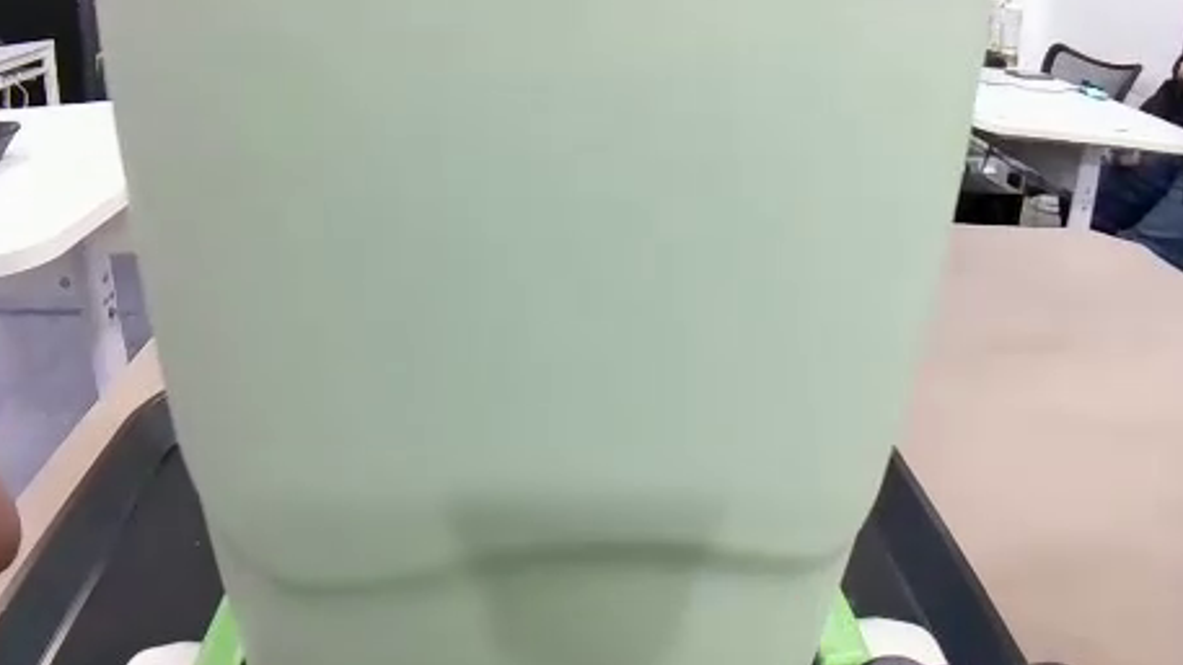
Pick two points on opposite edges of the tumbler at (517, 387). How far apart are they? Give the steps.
Actual size ≈ 6.6 cm
Endpoints: (165, 377), (905, 398)
Size in pixels = √((905 − 165)² + (398 − 377)²) = 740 px
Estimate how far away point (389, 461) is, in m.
0.073
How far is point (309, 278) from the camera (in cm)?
6.6
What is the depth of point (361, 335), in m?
0.068
